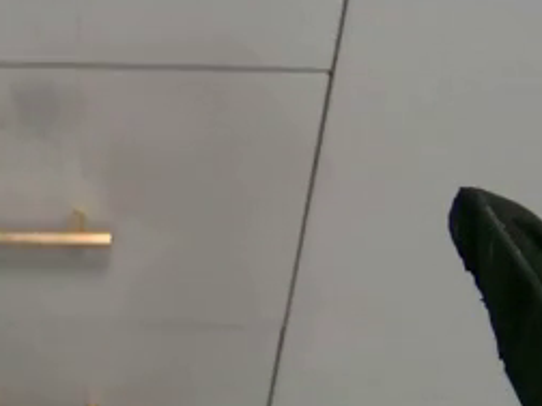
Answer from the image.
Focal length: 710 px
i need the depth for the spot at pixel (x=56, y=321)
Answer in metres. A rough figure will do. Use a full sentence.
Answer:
Along the camera's viewing axis, the spot at pixel (x=56, y=321) is 0.58 m out.
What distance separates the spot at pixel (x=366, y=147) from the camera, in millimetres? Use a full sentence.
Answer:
The z-distance from the camera to the spot at pixel (x=366, y=147) is 515 mm.
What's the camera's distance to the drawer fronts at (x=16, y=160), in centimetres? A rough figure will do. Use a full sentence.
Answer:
The drawer fronts at (x=16, y=160) is at a depth of 47 cm.
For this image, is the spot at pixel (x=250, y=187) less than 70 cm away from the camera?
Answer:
yep
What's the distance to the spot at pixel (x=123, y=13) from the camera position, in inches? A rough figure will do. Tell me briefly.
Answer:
The depth of the spot at pixel (x=123, y=13) is 16 in.
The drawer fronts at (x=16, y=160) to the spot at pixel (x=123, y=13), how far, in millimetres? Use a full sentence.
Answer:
The distance of the drawer fronts at (x=16, y=160) from the spot at pixel (x=123, y=13) is about 132 mm.
